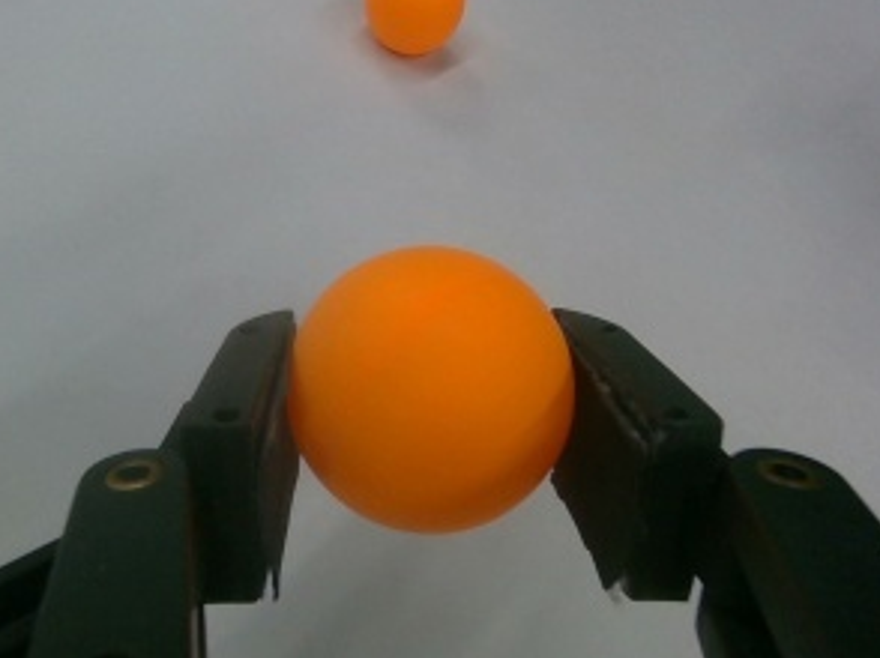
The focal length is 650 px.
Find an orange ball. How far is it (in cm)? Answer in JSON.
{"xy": [414, 1], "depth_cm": 24.4}
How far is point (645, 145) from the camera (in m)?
0.269
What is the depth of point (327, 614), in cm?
15.3
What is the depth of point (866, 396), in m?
0.220
